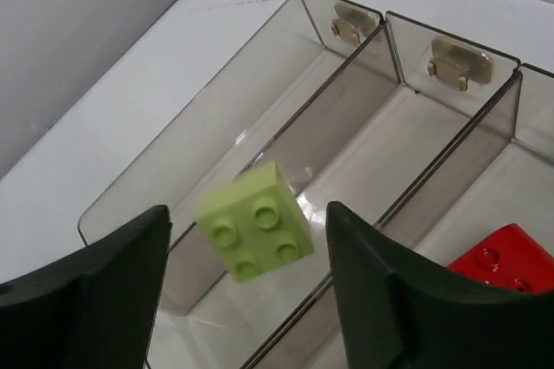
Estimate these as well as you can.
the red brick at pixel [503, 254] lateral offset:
4 inches to the right
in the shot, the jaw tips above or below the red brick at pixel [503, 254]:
above
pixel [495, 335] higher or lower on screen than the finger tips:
lower
